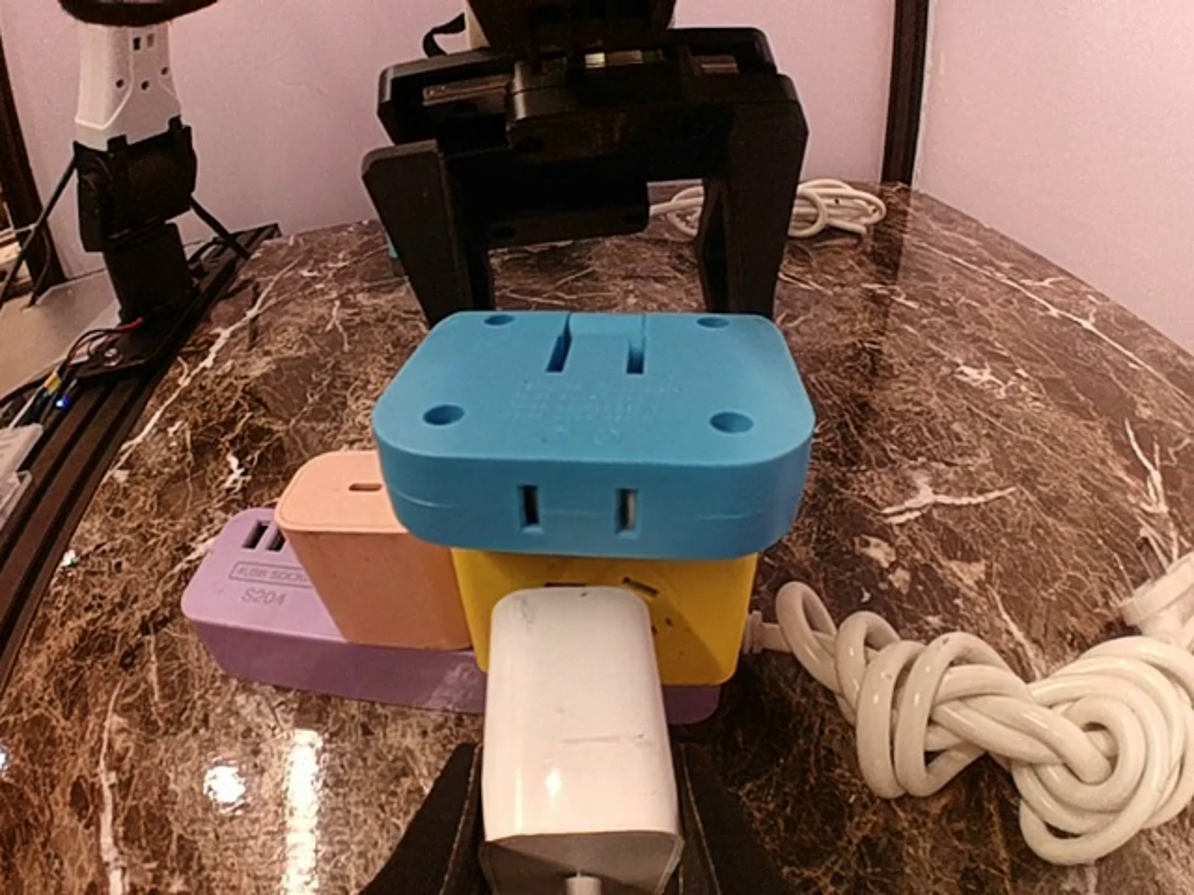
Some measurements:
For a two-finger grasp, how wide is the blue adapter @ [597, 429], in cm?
5.9 cm or so.

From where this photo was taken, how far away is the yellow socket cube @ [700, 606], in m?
I'd estimate 0.112 m.

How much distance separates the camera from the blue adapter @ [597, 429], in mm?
Roughly 85 mm.

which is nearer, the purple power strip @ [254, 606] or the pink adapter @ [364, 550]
Pretty sure it's the pink adapter.

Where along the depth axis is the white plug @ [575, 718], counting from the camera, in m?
0.080 m, roughly.

